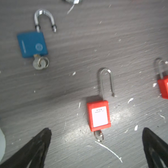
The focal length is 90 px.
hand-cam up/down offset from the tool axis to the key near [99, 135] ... Down by 92 millimeters
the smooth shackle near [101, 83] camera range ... 192 millimeters
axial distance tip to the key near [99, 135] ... 61 millimeters
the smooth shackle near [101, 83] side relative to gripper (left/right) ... Right
